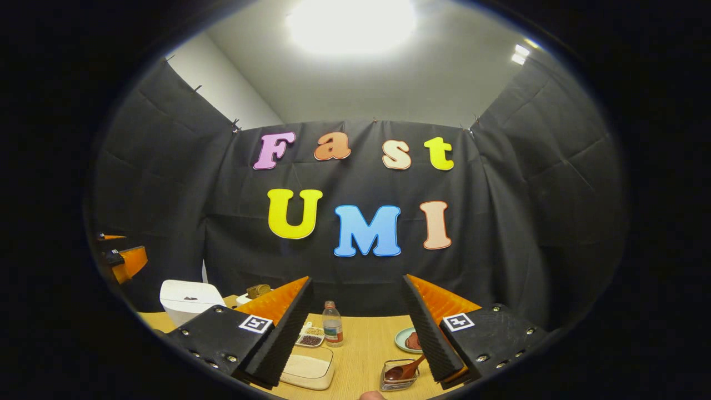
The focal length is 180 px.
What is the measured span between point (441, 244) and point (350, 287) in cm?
55.9

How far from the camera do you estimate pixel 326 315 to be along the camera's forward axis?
0.439 m

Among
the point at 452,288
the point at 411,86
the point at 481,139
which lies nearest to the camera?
the point at 452,288

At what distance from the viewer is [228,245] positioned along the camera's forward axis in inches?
34.72

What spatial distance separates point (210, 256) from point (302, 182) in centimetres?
86.5

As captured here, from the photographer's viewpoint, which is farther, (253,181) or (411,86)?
(411,86)

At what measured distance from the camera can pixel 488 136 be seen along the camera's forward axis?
2.997 feet

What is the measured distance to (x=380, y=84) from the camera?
169.3cm

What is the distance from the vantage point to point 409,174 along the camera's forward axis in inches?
39.95

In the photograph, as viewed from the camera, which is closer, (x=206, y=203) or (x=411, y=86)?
(x=206, y=203)

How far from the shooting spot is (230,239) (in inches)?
35.21

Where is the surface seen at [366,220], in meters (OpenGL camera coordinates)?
(0.054, -0.111, -0.955)

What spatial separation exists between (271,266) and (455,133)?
1.607 metres

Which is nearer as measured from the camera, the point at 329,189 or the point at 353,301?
the point at 353,301

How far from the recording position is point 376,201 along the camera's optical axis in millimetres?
980

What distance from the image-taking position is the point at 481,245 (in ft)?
2.624

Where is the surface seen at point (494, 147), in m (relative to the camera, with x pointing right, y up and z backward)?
(0.916, 0.415, -0.866)

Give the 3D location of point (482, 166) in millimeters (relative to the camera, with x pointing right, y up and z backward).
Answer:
(858, 277, -964)

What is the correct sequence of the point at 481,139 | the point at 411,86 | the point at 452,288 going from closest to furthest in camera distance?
the point at 452,288 → the point at 481,139 → the point at 411,86

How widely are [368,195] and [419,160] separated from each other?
0.409 m

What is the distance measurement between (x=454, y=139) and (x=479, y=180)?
1.265ft

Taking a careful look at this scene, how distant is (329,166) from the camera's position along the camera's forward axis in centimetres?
104.9

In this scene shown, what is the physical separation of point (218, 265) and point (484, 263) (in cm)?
161.5
